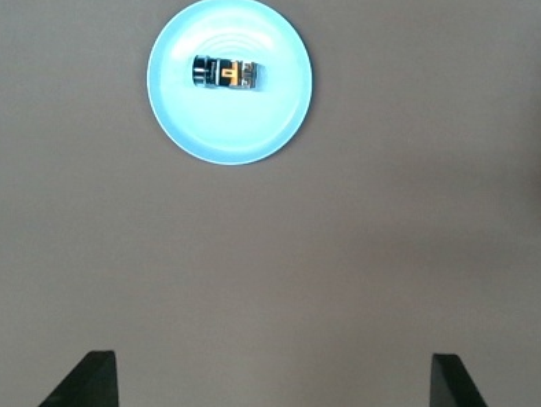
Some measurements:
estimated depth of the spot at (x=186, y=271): 66.9 centimeters
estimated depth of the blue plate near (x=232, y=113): 61.6 centimeters
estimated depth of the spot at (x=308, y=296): 66.0 centimeters
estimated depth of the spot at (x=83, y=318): 69.6 centimeters
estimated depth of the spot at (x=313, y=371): 68.1 centimeters
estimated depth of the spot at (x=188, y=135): 62.5 centimeters
